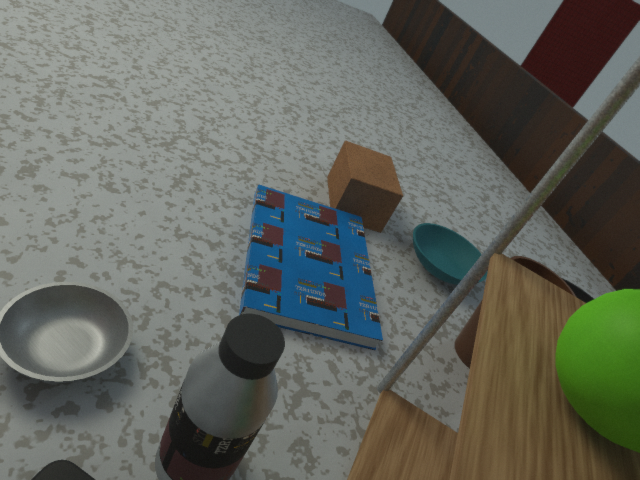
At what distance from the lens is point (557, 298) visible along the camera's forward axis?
0.301 m

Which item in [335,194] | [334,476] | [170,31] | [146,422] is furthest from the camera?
[170,31]

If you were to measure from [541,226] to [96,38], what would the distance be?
755 millimetres

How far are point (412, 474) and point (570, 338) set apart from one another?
195 mm

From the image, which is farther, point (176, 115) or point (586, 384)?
point (176, 115)

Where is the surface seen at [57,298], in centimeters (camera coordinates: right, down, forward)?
(-18.4, 4.1, 34.0)

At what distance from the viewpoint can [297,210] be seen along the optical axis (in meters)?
0.538

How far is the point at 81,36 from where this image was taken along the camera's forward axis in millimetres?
686

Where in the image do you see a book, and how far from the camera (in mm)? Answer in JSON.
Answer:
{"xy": [310, 270], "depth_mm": 468}

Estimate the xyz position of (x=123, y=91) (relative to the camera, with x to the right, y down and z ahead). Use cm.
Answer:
(-25.0, -18.9, 61.6)

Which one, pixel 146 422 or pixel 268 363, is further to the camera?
pixel 146 422

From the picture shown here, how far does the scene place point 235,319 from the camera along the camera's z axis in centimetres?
23.9

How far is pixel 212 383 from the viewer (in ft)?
0.774

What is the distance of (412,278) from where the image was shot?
553 mm

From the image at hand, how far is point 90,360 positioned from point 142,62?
51.3cm

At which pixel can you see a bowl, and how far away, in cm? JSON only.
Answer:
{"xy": [444, 252], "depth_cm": 61.5}

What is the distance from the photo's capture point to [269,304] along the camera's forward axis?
413mm

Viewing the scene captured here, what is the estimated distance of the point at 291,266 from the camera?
0.462 metres

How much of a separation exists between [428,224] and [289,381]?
12.08 inches
